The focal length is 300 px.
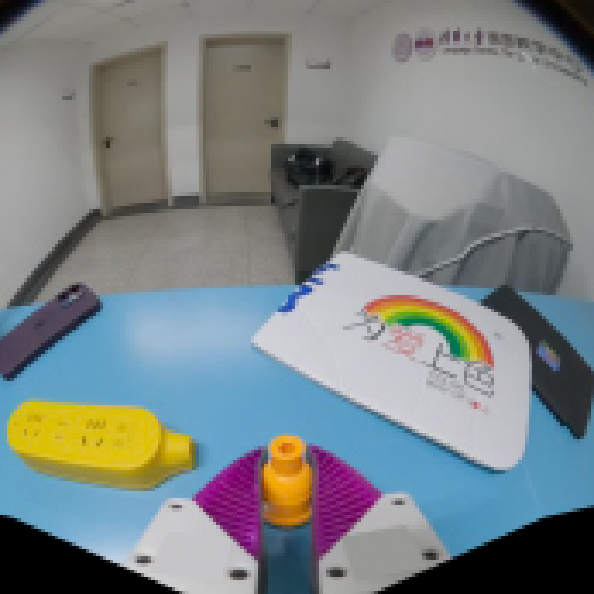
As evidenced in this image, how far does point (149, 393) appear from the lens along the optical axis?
0.755 ft

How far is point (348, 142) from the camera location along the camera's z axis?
8.477 feet

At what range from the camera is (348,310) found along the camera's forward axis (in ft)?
1.097

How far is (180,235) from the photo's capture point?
255.1cm

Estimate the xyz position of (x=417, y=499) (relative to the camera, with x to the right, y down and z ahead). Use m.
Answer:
(0.093, 0.145, 0.171)

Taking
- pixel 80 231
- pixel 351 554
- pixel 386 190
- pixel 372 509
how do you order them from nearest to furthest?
pixel 351 554
pixel 372 509
pixel 386 190
pixel 80 231

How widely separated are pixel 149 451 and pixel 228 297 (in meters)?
0.217

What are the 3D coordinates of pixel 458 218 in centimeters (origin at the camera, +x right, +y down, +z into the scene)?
(37.4, -19.2, 60.8)

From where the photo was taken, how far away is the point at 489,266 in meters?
0.649

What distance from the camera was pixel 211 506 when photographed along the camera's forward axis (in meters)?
0.083

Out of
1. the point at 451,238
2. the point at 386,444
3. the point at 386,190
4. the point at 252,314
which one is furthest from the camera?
the point at 386,190

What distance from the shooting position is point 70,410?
0.556 ft

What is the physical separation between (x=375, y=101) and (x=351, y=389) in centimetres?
272.3

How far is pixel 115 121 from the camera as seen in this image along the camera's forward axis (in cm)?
254.6

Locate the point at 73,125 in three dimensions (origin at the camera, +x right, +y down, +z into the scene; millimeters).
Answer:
(-2392, -2042, 2159)

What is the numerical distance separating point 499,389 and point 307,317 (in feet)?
0.721

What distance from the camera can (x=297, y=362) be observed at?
269mm

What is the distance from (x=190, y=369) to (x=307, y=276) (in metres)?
1.537

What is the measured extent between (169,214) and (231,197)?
0.738 m

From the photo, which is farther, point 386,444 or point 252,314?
point 252,314

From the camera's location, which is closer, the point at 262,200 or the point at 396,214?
the point at 396,214

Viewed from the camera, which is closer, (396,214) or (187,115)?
(396,214)

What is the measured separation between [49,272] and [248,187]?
2.364 meters
